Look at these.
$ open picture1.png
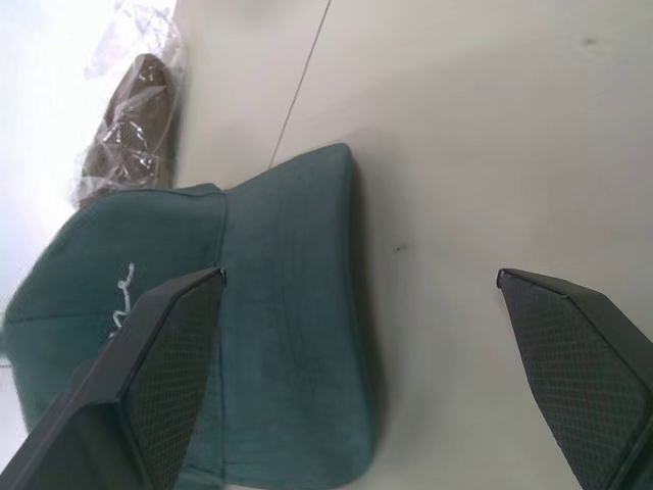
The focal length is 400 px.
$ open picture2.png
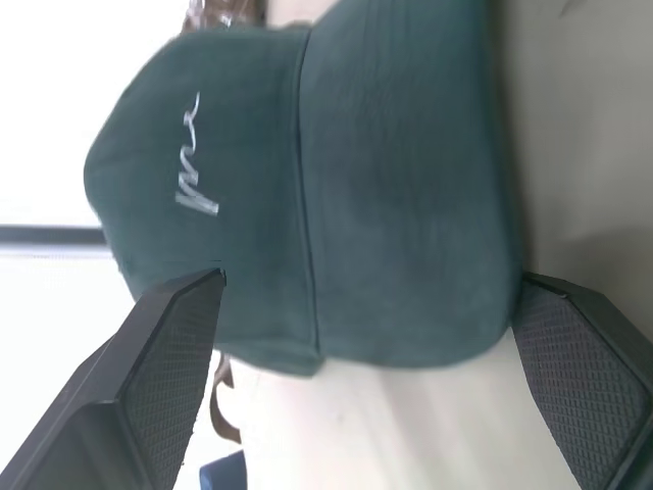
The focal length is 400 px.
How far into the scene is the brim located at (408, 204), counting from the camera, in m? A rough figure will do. 0.10 m.
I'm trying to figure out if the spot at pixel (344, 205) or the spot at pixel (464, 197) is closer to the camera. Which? The spot at pixel (464, 197).
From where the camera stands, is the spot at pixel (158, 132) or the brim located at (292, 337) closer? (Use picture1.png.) The brim located at (292, 337).
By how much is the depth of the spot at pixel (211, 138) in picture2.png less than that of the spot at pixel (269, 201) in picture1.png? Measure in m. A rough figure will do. 0.03 m.
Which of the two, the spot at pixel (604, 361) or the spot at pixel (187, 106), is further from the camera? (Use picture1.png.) The spot at pixel (187, 106).
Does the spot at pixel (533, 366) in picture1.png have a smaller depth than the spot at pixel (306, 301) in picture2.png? Yes.
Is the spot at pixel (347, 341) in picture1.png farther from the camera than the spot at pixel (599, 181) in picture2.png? Yes.
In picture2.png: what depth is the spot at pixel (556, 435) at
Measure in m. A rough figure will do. 0.08 m.
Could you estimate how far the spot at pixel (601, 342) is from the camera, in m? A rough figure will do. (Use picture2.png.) 0.07 m.
